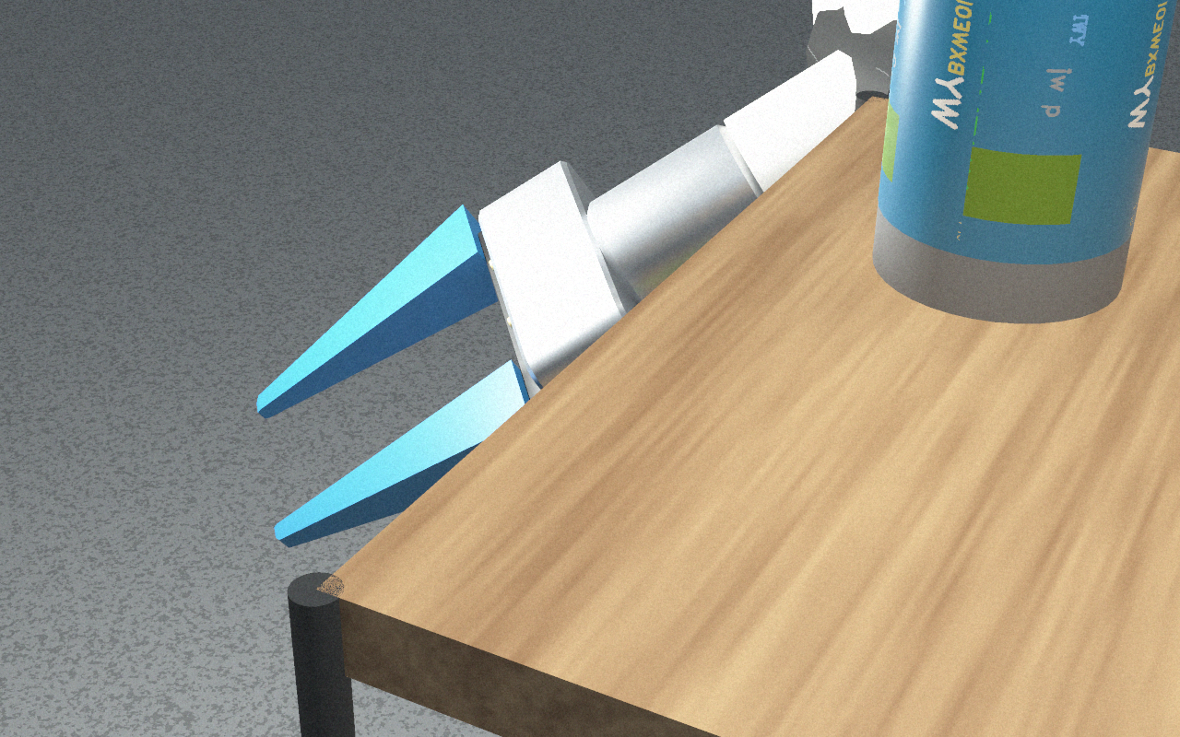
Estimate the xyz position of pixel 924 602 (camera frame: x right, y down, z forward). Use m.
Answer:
(0.058, 0.040, 0.285)

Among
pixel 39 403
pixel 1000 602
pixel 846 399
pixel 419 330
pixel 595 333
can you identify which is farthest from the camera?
pixel 39 403

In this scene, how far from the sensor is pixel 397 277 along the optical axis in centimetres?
66.7

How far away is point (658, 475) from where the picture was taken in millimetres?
319

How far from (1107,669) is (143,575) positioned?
2.910 ft

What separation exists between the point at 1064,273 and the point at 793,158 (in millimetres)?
224

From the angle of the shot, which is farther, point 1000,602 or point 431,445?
point 431,445

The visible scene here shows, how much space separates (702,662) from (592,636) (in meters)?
0.02

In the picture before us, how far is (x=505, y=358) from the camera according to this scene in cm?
132.6

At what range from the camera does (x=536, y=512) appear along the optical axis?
307mm

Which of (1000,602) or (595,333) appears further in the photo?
(595,333)

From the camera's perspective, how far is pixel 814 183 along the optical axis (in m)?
0.44

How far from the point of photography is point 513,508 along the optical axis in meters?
0.31

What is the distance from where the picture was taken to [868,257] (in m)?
0.41

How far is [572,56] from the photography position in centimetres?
197.2

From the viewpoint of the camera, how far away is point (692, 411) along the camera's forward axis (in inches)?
13.38

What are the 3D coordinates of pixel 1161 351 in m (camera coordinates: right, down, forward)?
(0.126, -0.004, 0.365)

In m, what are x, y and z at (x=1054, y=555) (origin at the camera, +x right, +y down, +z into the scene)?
(0.084, 0.034, 0.298)

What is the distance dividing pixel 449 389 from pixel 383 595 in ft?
3.29

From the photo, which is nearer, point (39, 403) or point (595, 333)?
point (595, 333)

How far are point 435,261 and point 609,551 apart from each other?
1.229 ft

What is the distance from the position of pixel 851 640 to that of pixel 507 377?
33.2cm

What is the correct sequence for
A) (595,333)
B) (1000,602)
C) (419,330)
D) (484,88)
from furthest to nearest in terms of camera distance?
(484,88) > (419,330) > (595,333) > (1000,602)
